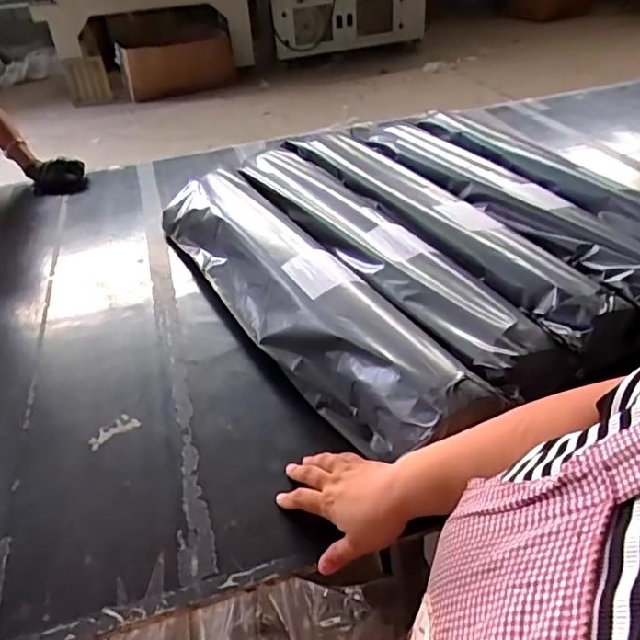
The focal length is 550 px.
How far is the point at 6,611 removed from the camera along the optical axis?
550 millimetres

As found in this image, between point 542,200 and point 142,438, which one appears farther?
point 542,200

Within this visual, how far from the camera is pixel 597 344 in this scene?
0.69m

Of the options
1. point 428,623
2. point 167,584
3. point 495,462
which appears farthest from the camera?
point 167,584

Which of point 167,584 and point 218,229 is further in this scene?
point 218,229

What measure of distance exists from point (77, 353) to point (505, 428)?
0.65m

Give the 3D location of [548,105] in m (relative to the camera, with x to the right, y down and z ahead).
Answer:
(0.678, -0.638, 1.639)

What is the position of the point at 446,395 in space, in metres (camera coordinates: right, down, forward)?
(0.136, 0.081, 0.595)

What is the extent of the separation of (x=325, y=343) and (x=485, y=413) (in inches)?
8.59

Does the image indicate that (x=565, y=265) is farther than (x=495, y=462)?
Yes

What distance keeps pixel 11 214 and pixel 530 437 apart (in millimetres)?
1237

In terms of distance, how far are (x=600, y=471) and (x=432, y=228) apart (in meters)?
0.63

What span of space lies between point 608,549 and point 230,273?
28.52 inches

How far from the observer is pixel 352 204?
94.6cm

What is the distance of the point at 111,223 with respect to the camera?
1171 mm

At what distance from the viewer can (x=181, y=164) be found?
127.9 centimetres

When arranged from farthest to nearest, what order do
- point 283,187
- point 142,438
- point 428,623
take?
point 283,187 → point 142,438 → point 428,623

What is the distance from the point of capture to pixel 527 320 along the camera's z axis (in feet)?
2.30

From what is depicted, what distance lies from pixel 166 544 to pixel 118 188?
931mm

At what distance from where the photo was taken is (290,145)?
1165 mm

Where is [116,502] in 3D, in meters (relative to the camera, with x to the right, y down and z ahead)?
(-0.240, 0.214, 0.648)

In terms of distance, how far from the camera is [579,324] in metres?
0.69

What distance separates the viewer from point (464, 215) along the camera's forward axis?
0.90 meters
